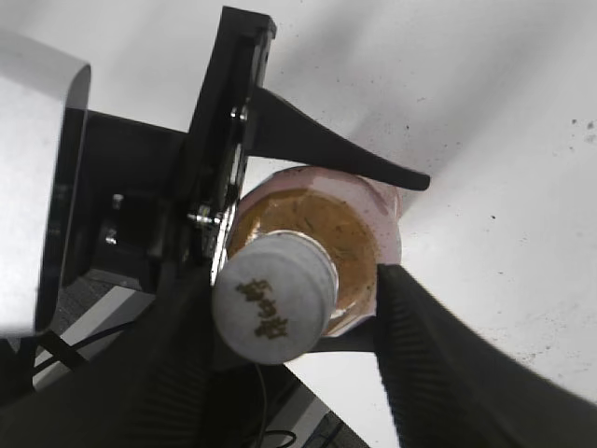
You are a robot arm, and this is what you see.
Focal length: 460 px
how far should the hand go to the side and up or down to be in front of the cap
Answer: 0.6 centimetres to the left, then 0.7 centimetres up
